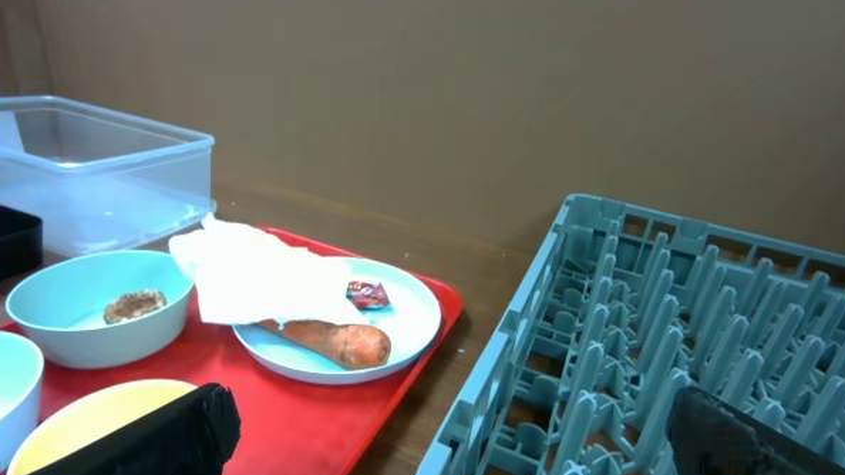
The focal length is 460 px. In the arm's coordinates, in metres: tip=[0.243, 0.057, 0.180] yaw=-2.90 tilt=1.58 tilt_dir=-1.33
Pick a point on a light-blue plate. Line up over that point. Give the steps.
Light-blue plate: pixel (408, 319)
Where the gripper would land: below the image
Offset right in the image ~ -0.015 m
Offset up in the image ~ 0.301 m
Image right, in the arm's axes = (cos(yaw), sin(yaw)) = (cos(-2.90), sin(-2.90)) = (-0.971, -0.239)
Image up, in the arm's axes = (-sin(yaw), cos(yaw)) = (0.239, -0.971)
Move = offset right * image right + offset up * image up = -0.015 * (-0.971, -0.239) + 0.301 * (0.239, -0.971) = (0.087, -0.289) m
New position = tip + move = (0.243, 0.057) + (0.087, -0.289) = (0.330, -0.232) m
Distance to move = sqrt(0.087**2 + (-0.289)**2) = 0.302 m
Lined up to begin with (within 0.02 m)? 0.302 >= 0.02, so no
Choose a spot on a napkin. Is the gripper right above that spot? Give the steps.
Napkin: pixel (263, 280)
Where the gripper would land: below the image
Offset right in the image ~ -0.134 m
Offset up in the image ~ 0.251 m
Image right, in the arm's axes = (cos(yaw), sin(yaw)) = (cos(-2.90), sin(-2.90)) = (-0.971, -0.239)
Image up, in the arm's axes = (-sin(yaw), cos(yaw)) = (0.239, -0.971)
Move = offset right * image right + offset up * image up = -0.134 * (-0.971, -0.239) + 0.251 * (0.239, -0.971) = (0.190, -0.212) m
New position = tip + move = (0.243, 0.057) + (0.190, -0.212) = (0.433, -0.155) m
Distance to move = sqrt(0.190**2 + (-0.212)**2) = 0.285 m
Lined up (within 0.02 m)? 0.285 >= 0.02, so no
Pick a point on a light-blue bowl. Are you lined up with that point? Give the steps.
Light-blue bowl: pixel (59, 302)
Where the gripper would land: below the image
Offset right in the image ~ -0.293 m
Offset up in the image ~ 0.238 m
Image right, in the arm's axes = (cos(yaw), sin(yaw)) = (cos(-2.90), sin(-2.90)) = (-0.971, -0.239)
Image up, in the arm's axes = (-sin(yaw), cos(yaw)) = (0.239, -0.971)
Move = offset right * image right + offset up * image up = -0.293 * (-0.971, -0.239) + 0.238 * (0.239, -0.971) = (0.341, -0.161) m
New position = tip + move = (0.243, 0.057) + (0.341, -0.161) = (0.584, -0.104) m
Distance to move = sqrt(0.341**2 + (-0.161)**2) = 0.377 m
Lined up (within 0.02 m)? 0.377 >= 0.02, so no
